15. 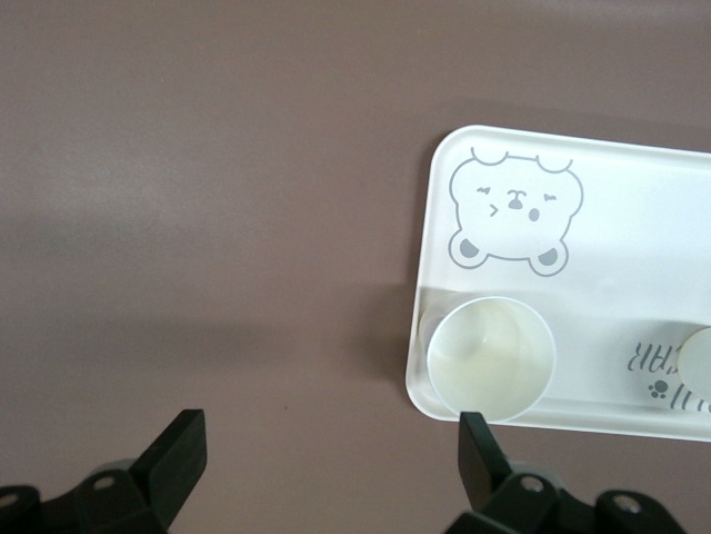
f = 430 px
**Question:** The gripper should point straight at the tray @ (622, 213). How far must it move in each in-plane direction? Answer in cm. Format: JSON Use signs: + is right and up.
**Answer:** {"right_cm": 21.2, "up_cm": 9.2}

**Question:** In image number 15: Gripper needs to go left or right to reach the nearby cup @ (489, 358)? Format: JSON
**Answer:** {"answer": "right"}

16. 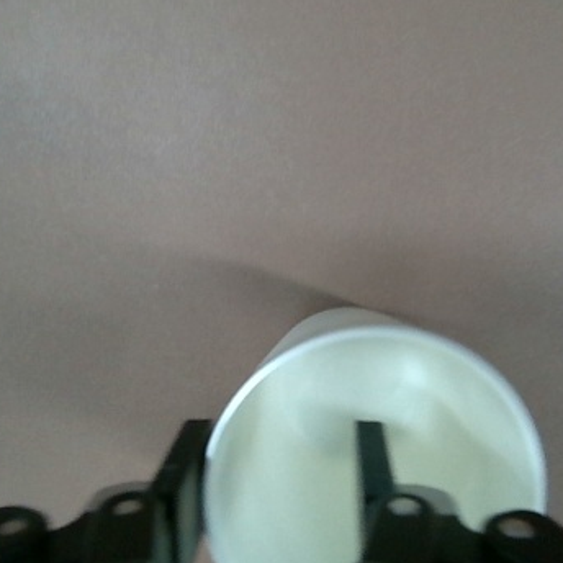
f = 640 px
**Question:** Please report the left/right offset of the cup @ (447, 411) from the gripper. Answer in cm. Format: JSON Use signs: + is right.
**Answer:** {"right_cm": 4.8}

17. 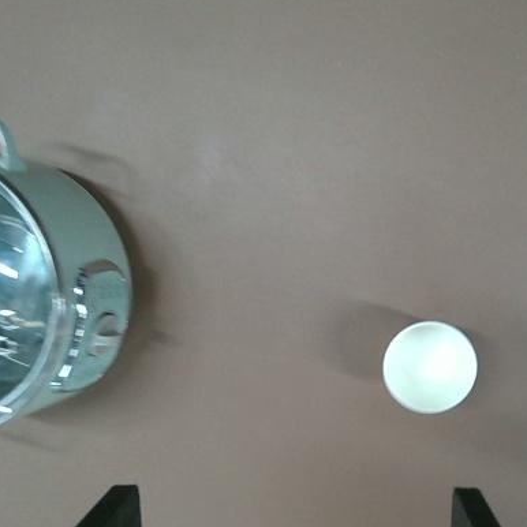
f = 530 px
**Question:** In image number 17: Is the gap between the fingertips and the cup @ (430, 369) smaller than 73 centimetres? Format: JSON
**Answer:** {"answer": true}

